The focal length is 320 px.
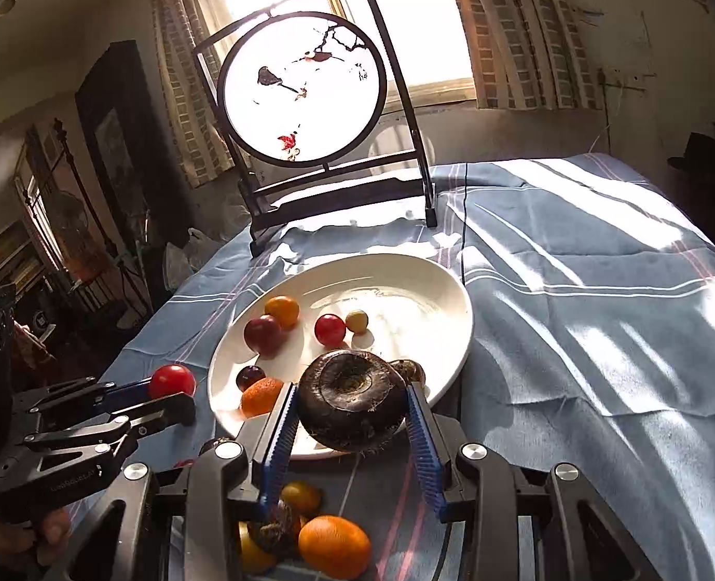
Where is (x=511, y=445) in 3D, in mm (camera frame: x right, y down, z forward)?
(101, 99, 172)

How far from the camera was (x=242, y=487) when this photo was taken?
0.07m

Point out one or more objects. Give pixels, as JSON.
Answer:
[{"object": "dark brown water chestnut", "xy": [351, 401]}]

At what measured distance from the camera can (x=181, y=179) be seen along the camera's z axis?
1475 mm

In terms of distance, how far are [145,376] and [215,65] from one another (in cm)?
135.2

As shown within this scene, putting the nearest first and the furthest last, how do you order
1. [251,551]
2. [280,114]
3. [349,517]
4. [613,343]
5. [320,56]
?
1. [251,551]
2. [349,517]
3. [613,343]
4. [320,56]
5. [280,114]

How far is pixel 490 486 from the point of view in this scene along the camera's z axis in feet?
0.20

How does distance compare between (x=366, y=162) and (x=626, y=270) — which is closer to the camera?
(x=626, y=270)

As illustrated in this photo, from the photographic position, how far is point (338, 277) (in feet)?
1.26

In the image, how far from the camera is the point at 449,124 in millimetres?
1028

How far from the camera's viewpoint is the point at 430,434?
0.09 meters

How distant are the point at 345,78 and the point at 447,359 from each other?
0.48 m

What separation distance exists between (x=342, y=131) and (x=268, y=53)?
20.3 cm

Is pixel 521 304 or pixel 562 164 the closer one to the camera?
pixel 521 304

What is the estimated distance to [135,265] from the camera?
5.639 feet

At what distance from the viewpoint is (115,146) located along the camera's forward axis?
125.3cm

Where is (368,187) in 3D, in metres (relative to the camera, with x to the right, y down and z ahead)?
(0.020, -0.187, 0.558)

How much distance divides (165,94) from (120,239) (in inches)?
44.34
